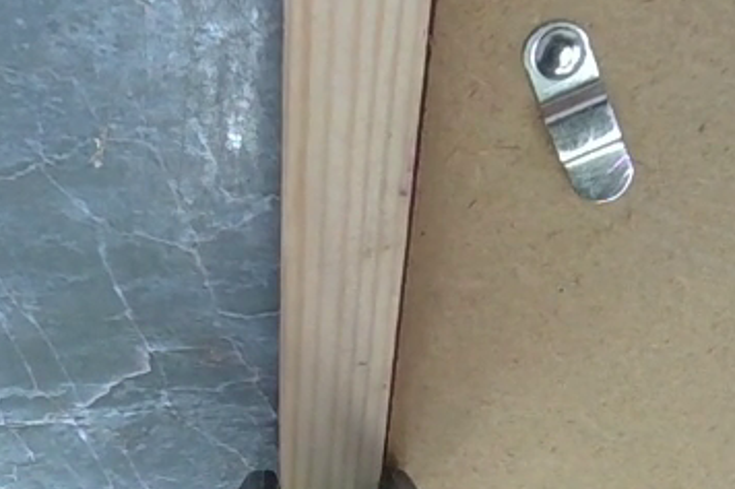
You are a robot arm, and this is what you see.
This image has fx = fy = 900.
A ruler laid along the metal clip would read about 1.0 inches.
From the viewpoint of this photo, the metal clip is 4.6 inches away.
